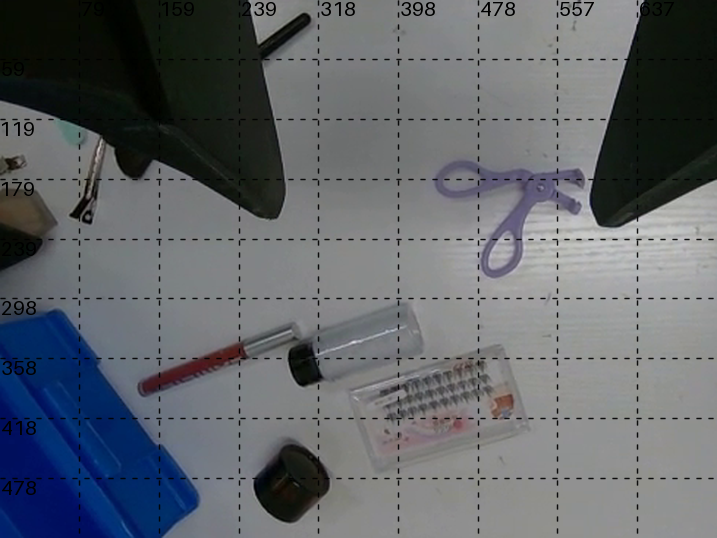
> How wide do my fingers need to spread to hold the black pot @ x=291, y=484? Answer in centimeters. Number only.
4.8
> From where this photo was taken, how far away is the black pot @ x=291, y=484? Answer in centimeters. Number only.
39.4
